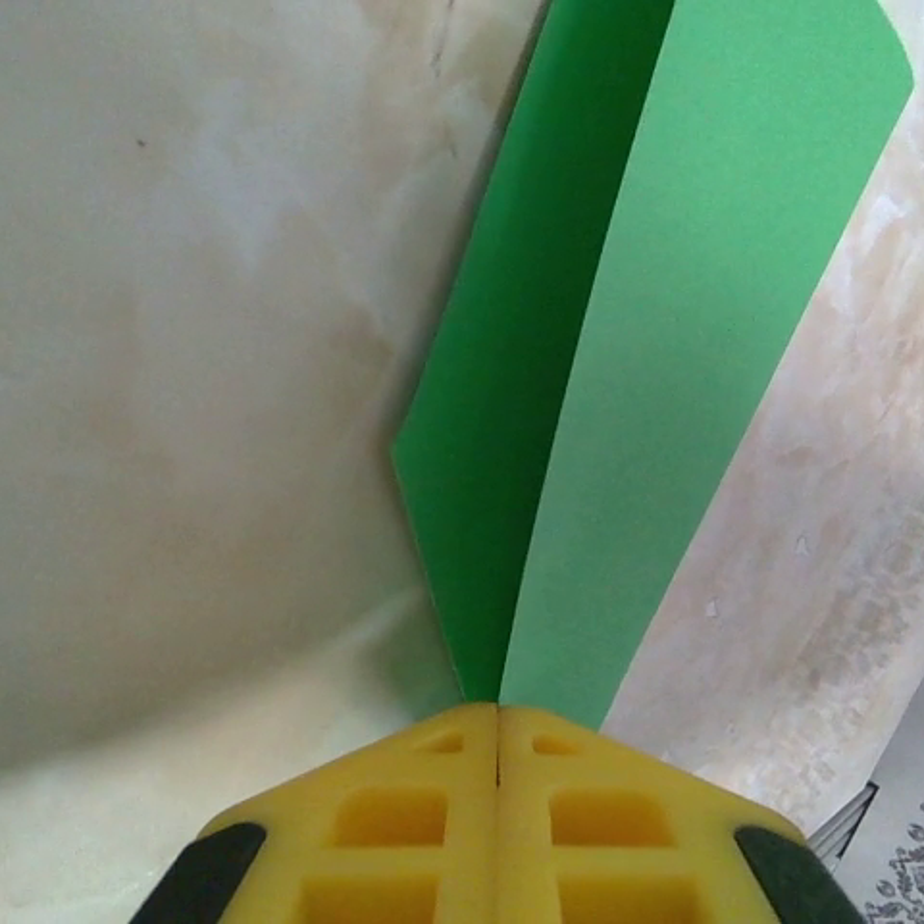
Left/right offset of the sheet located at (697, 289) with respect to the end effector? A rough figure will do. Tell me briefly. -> Approximately 33 millimeters right.
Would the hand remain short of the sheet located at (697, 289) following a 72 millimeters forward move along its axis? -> nope
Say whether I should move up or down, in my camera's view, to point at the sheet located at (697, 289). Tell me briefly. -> Nudge it up.
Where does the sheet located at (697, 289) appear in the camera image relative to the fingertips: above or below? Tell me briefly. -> In the camera image, the sheet located at (697, 289) is above the fingertips.
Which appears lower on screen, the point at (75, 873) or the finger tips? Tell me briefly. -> In the camera image, the point at (75, 873) appears lower than the finger tips.
